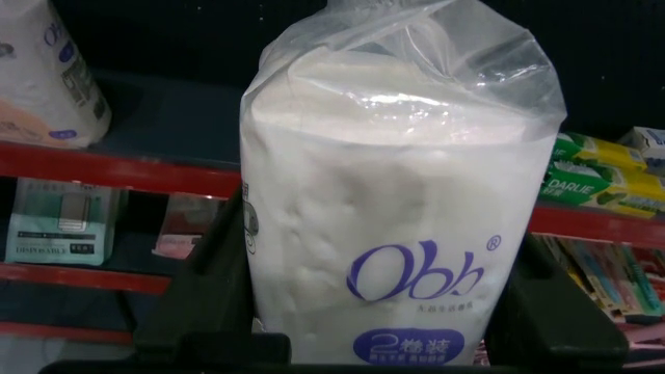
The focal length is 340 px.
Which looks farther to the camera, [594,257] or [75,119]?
[594,257]

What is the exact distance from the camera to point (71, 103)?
33.5cm

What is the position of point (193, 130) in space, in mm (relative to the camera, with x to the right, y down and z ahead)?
(-173, -71, 421)

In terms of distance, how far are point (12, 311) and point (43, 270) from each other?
2.033ft

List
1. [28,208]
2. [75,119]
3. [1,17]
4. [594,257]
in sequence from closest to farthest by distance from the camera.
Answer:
[1,17], [75,119], [28,208], [594,257]

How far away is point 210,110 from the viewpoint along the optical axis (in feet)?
1.46

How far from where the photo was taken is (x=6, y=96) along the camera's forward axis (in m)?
0.30

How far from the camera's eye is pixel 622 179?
407 millimetres

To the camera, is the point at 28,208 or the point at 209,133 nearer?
the point at 209,133

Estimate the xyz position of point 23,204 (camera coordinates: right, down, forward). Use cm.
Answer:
(-63.4, 3.5, 68.6)

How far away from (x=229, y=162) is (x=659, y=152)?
1.826 ft

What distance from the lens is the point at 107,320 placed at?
1105 millimetres

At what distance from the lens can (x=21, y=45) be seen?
271 mm

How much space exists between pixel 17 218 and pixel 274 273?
868 millimetres

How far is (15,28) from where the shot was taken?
26.1cm

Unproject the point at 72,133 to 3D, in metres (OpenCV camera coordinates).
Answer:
(-0.280, -0.058, 0.360)

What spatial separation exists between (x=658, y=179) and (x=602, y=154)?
71 mm

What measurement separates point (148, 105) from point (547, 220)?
53.7 cm

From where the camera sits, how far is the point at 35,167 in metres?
0.38

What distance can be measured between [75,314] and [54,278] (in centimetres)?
51.3

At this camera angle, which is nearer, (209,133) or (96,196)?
(209,133)

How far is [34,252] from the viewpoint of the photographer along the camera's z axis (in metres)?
0.69

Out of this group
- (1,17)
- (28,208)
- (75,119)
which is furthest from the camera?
(28,208)
